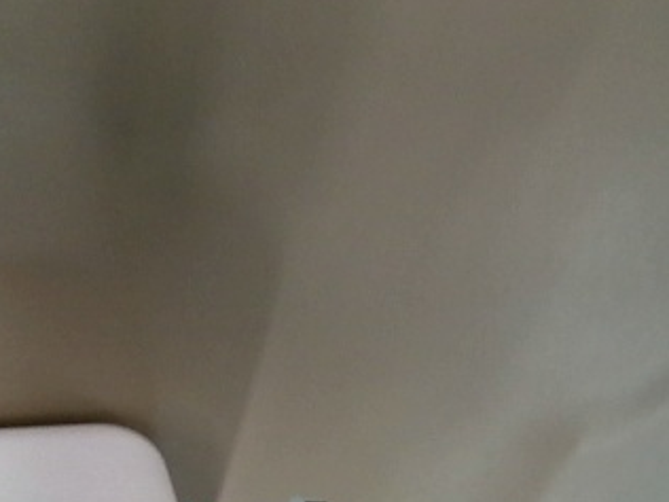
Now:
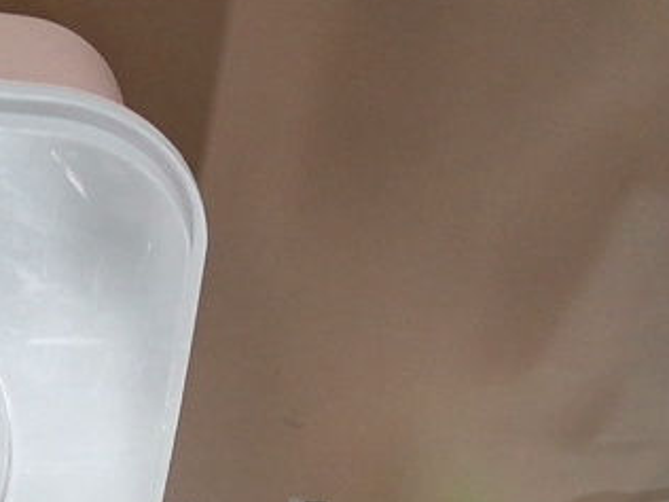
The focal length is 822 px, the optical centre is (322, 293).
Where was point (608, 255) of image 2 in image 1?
[558, 485]
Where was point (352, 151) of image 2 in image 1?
[348, 453]
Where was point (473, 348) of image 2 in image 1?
out of view
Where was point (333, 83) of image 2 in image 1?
[334, 416]
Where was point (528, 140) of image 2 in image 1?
[492, 426]
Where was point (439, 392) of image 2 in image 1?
out of view
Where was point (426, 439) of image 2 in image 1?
out of view
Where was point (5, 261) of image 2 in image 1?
out of view
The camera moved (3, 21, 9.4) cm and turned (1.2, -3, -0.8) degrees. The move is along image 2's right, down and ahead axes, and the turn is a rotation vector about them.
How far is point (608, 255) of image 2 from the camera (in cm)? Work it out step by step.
Same point in image 1: (558, 485)
Lens distortion: small
Without the rotation = (558, 485) rotated by (-1.2, 3, 0.8) degrees = (604, 510)
Disparity in y = 510 − 255 = 255 px
Pixels from centre = 510 − 293 = 217 px
Depth = (focal length × move down − pixels from centre × move ahead) ÷ disparity = (822 × 21 − 217 × 9.4) ÷ 255 = (17262 − 2039.8) ÷ 255 = 15222.2 ÷ 255 = 59.7 cm
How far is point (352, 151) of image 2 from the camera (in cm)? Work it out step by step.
Same point in image 1: (348, 453)
Lens distortion: small
Without the rotation = (348, 453) rotated by (-1.2, 3, 0.8) degrees = (389, 472)
Disparity in y = 472 − 151 = 321 px
Pixels from centre = 472 − 293 = 179 px
Depth = (focal length × move down − pixels from centre × move ahead) ÷ disparity = (822 × 21 − 179 × 9.4) ÷ 321 = (17262 − 1682.6) ÷ 321 = 15579.4 ÷ 321 = 48.5 cm
